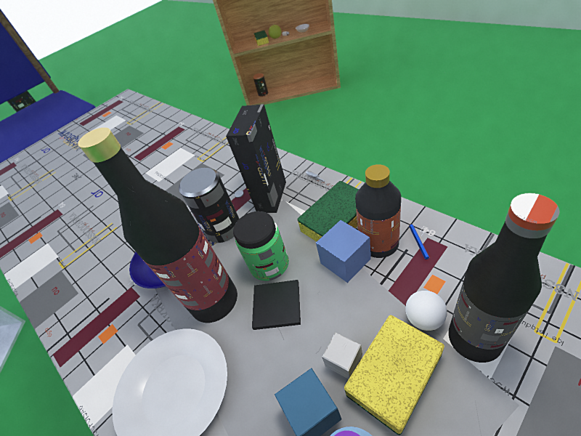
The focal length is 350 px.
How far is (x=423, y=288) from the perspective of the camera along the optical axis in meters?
0.477

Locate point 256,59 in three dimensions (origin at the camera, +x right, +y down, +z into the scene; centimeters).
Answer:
(-20.5, -94.5, 206.5)

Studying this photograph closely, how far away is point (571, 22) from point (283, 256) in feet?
8.068

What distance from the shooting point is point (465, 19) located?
2.310 metres

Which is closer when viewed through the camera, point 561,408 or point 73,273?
point 561,408

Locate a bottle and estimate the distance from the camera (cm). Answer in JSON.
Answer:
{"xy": [379, 211], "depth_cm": 44.9}

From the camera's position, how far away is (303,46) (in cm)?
203.1

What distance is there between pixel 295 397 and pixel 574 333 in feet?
1.082

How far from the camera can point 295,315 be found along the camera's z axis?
0.479 meters

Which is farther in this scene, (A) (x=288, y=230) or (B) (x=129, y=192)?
(A) (x=288, y=230)

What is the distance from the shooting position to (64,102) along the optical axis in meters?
1.566

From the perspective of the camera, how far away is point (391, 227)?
1.558ft

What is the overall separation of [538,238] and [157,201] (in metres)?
0.343

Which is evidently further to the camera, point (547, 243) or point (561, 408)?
point (547, 243)

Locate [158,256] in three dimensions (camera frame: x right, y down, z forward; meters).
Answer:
(-0.147, 0.042, 0.386)

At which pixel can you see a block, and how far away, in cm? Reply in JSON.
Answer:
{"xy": [308, 405], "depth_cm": 36.2}

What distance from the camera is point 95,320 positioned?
551mm

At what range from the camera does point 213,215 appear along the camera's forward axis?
55.3cm

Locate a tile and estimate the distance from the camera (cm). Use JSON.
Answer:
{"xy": [276, 305], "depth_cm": 49.5}

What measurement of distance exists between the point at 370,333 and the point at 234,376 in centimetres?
18.4

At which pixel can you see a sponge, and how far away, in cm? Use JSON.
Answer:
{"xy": [394, 373], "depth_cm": 38.5}
